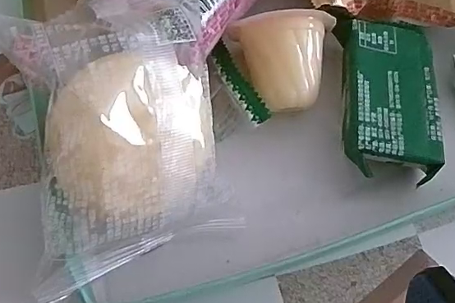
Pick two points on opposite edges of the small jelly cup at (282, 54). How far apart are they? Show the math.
Actual size: about 4.2 cm
Opposite edges: (278, 9), (289, 111)
Apparent size = sqrt((289 - 278)^2 + (111 - 9)^2) = 103 px
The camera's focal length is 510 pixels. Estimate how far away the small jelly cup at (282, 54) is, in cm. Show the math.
Depth = focal length * actual size / apparent size = 510 * 4.2 / 103 = 20.8 cm
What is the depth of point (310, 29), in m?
0.202
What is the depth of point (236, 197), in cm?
20.8
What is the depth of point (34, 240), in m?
0.202
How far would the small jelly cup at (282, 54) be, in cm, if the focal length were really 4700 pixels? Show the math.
Depth = focal length * actual size / apparent size = 4700 * 4.2 / 103 = 191.7 cm
